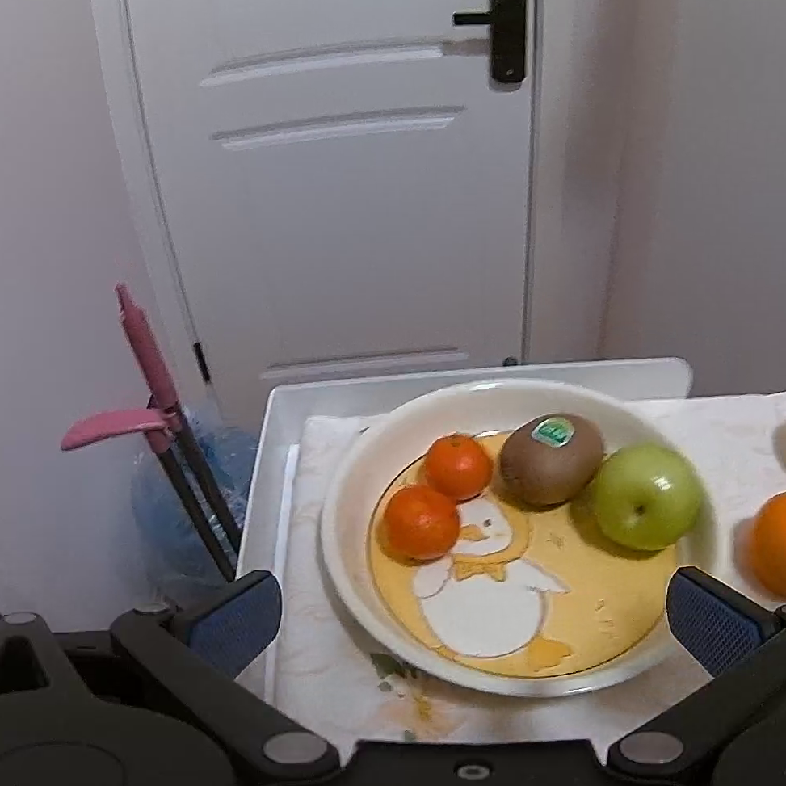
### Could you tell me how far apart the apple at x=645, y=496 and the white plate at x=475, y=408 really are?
About 12.4 centimeters.

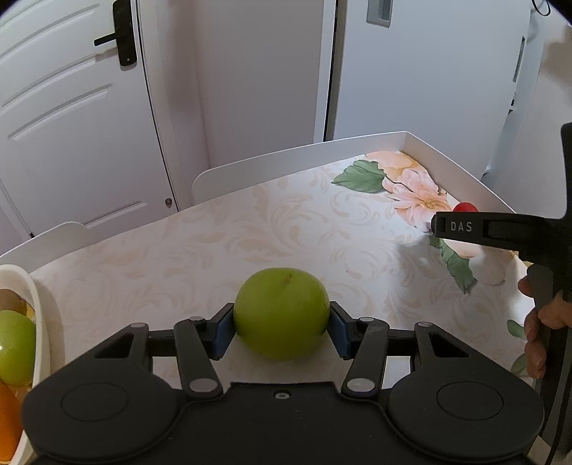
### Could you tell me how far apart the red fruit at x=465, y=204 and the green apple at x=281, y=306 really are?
About 22.5 centimeters.

